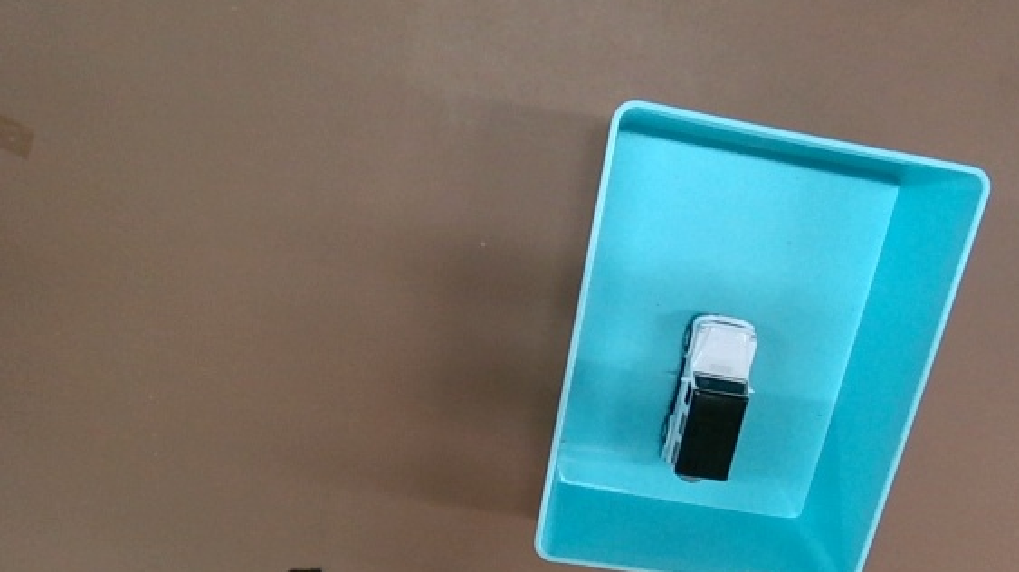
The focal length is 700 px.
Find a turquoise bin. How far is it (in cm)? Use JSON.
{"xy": [829, 243], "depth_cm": 54.3}
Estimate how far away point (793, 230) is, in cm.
54.0
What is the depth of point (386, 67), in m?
0.50
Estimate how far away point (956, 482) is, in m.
0.60
